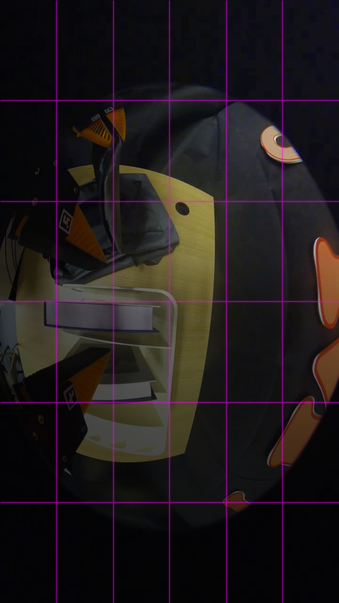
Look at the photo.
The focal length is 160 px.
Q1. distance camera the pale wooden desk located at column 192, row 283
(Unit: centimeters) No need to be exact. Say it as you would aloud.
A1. Forty-four centimetres

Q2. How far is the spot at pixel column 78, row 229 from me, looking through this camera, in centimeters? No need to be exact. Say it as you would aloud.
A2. Eight centimetres

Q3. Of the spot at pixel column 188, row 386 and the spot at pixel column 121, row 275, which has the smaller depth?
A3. The spot at pixel column 121, row 275

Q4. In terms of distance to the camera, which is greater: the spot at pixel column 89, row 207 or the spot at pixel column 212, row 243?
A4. The spot at pixel column 212, row 243

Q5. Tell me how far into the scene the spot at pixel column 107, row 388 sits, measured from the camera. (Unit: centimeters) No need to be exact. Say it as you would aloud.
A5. Fourteen centimetres

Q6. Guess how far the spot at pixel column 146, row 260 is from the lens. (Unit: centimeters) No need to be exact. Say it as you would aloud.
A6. Thirty-seven centimetres

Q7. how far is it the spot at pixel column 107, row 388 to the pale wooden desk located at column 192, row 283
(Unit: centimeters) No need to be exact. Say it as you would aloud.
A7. Thirty-eight centimetres

